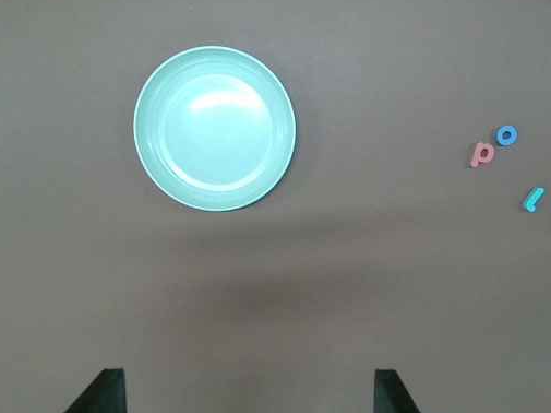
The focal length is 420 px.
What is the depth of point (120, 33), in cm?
51.5
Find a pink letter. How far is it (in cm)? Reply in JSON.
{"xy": [483, 153], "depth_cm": 54.1}
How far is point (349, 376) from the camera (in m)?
0.604
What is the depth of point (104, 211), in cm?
55.9
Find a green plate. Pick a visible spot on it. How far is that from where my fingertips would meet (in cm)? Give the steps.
Where the fingertips would meet: at (250, 377), depth ≈ 16.4 cm
Green plate: at (214, 120), depth ≈ 53.0 cm
Forward = object depth - fingertip depth = 53.0 - 16.4 = 36.6 cm
Right of the fingertips ≈ -6.9 cm
Down from the fingertips ≈ -18.4 cm
Total distance = √(forward² + right² + down²) = √(36.6² + (-6.9)² + (-18.4)²) = 41.5 cm
